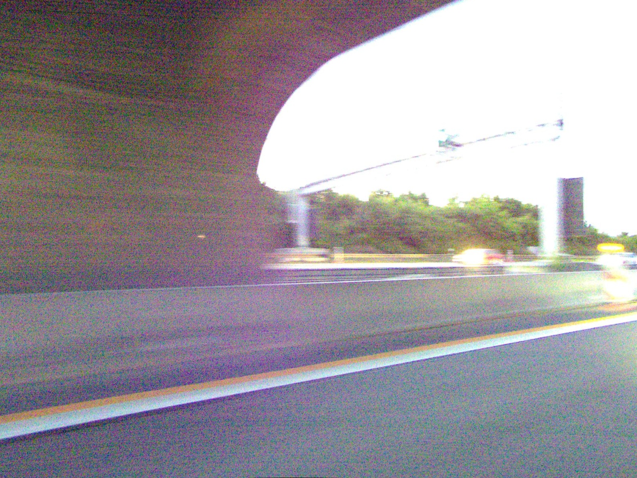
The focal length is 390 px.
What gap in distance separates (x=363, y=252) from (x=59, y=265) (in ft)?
116

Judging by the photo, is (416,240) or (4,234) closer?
(4,234)

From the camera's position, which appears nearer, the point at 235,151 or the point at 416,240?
the point at 235,151

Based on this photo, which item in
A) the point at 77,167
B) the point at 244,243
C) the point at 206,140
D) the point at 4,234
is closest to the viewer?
the point at 4,234

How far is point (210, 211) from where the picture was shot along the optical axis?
25.5 ft

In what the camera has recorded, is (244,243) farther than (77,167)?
Yes

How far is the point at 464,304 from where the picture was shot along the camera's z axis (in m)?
7.66

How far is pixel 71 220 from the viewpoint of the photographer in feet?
21.1

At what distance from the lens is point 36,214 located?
6154 millimetres

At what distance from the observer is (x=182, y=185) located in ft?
24.4

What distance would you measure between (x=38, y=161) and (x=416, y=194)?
69964 millimetres

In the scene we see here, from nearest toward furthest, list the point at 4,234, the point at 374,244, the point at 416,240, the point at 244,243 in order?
the point at 4,234, the point at 244,243, the point at 374,244, the point at 416,240

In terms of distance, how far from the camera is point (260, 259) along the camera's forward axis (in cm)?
825

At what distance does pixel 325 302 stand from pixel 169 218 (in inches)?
138

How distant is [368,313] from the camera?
20.9ft

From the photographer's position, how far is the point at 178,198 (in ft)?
24.4

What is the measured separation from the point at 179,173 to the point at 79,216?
1.89m

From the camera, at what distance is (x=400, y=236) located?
4539 centimetres

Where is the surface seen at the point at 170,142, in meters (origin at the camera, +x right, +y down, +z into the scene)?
(-2.78, -1.74, 7.25)

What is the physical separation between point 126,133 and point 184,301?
12.0ft

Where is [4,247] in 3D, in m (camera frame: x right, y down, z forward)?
(-4.93, 0.13, 5.91)

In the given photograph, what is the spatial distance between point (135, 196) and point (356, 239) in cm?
3439

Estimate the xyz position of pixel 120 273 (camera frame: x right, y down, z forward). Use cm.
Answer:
(-350, 57, 673)
